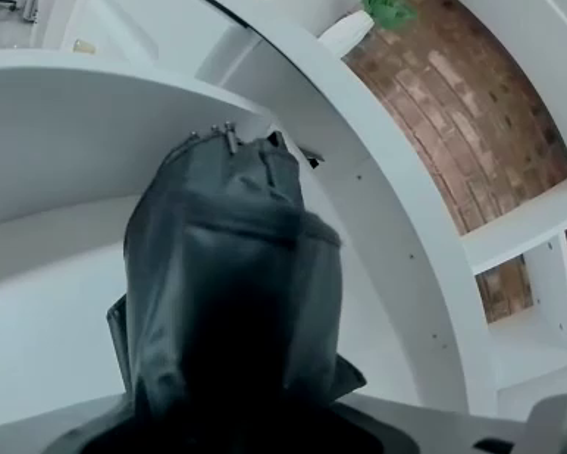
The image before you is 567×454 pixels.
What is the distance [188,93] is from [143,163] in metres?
0.05

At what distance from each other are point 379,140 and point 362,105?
1.7cm

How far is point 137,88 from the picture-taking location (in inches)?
2.87

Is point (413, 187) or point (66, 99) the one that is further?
point (413, 187)

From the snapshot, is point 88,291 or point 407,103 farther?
point 407,103

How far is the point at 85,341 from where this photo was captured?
63 millimetres

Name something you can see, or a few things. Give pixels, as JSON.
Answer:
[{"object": "folded black umbrella", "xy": [231, 274]}]

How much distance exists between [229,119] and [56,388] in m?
0.17

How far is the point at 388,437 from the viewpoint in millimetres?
57

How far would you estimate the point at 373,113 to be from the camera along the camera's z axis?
9.4 cm

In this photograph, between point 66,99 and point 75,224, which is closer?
point 66,99

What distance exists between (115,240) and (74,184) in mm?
37

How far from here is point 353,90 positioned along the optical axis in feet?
0.31

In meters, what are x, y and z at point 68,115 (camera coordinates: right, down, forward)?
(-0.074, -0.047, 0.057)

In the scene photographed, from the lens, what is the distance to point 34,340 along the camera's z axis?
4.7 centimetres

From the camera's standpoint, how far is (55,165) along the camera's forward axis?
0.217 feet

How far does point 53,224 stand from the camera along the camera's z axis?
7.7 centimetres

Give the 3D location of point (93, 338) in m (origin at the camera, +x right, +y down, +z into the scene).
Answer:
(-0.083, 0.047, 0.067)
